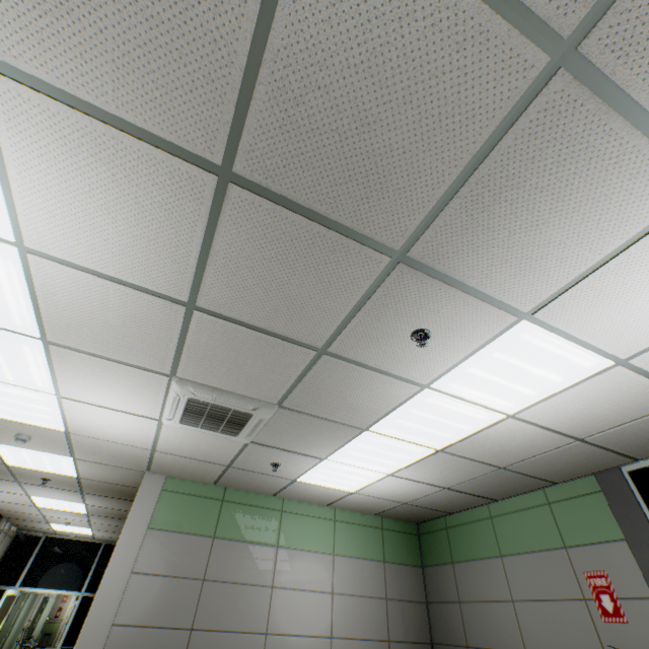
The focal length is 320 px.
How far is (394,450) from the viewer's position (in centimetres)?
385

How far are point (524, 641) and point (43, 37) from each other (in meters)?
6.90

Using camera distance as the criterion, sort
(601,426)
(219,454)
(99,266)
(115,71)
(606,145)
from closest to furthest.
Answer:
(115,71), (606,145), (99,266), (601,426), (219,454)

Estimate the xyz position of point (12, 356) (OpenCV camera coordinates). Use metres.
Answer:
(-2.69, 0.28, 2.80)

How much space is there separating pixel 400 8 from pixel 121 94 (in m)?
1.13

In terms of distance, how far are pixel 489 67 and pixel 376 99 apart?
0.42 meters

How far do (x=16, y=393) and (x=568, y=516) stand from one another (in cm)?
655

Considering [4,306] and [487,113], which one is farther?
[4,306]

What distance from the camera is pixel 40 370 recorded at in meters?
2.95

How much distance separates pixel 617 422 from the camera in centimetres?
308

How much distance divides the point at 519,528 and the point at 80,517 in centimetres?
924

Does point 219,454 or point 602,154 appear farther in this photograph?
point 219,454

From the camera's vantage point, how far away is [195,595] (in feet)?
14.2

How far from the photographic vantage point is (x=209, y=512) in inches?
196

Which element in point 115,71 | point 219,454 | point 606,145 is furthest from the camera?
point 219,454

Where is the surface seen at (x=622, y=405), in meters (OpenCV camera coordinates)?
(2.62, 0.71, 2.86)

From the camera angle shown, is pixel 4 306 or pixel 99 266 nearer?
pixel 99 266

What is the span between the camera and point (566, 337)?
2277 millimetres

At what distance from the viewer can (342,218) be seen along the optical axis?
5.54 ft

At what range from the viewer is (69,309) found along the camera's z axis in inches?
91.4

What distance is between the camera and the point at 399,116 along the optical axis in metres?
1.34

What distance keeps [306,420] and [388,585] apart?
420cm

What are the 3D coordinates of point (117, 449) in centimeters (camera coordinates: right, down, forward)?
(-275, 166, 430)
